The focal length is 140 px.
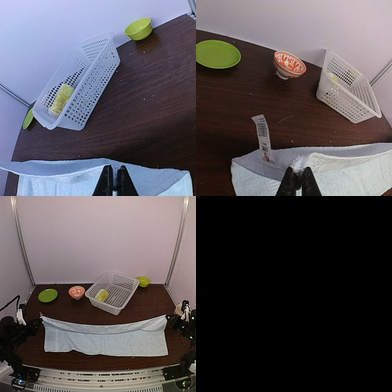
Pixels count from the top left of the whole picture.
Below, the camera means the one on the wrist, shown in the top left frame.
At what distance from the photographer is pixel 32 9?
0.476 m

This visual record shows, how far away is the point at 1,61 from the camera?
0.707 metres

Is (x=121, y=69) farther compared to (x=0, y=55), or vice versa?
(x=0, y=55)

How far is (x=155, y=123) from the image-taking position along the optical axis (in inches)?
10.32

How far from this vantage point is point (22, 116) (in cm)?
95.0

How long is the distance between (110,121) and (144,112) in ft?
0.305

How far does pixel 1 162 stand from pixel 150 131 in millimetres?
907

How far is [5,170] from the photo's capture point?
643 mm

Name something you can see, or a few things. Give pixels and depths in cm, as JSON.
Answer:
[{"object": "lime-green printed towel", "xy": [61, 100], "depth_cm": 48.7}]

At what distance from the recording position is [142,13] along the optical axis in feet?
1.483

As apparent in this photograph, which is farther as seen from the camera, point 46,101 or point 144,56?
point 46,101

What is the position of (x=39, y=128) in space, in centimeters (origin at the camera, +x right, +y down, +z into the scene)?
(-28.9, 14.8, 62.4)

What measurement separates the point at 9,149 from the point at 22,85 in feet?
1.456

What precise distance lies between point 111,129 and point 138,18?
1.429 feet

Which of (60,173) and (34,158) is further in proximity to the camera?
(34,158)

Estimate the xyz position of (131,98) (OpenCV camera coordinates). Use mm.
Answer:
(86, 1, 347)

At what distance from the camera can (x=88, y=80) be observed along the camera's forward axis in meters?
0.361

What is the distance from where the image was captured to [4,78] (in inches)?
32.19
